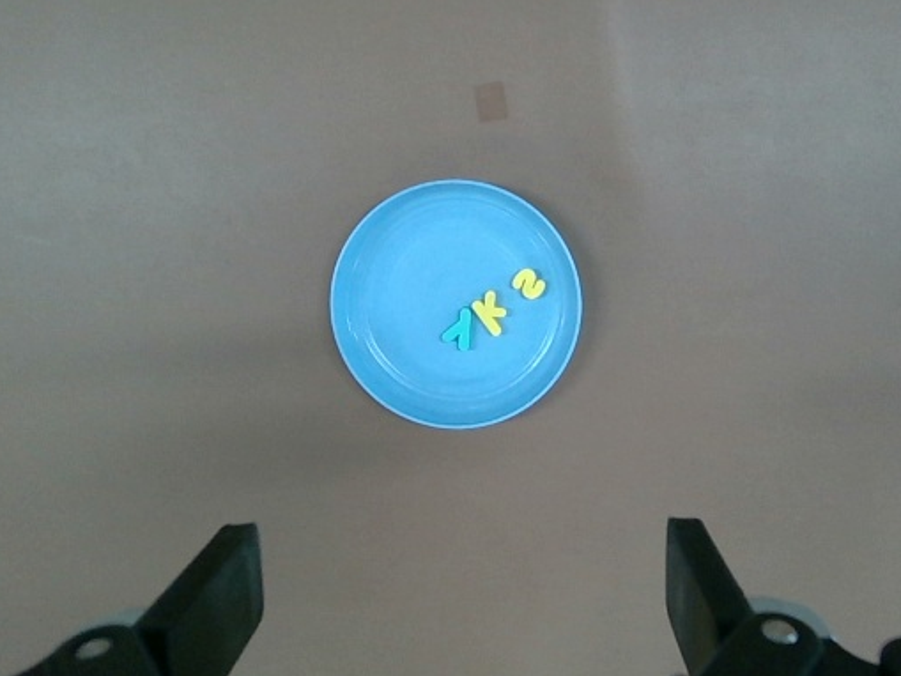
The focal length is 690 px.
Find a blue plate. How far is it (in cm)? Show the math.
Pixel: (446, 245)
Opposite edges: (331, 304), (581, 304)
Span in pixels = 581 - 331 = 250 px
True span ≈ 19.6 cm
Depth = focal length * true span / span in pixels = 690 * 19.6 / 250 = 54.1 cm
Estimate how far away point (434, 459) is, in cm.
57.4
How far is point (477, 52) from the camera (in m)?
0.54
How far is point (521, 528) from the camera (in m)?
0.58
